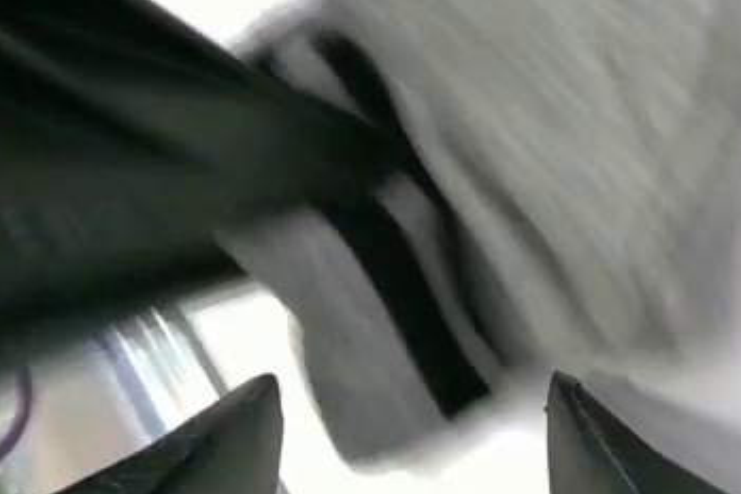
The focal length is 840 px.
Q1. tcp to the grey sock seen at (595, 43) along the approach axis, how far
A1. 2.1 cm

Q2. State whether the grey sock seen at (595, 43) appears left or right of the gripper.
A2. right

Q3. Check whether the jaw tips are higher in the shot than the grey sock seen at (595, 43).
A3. no

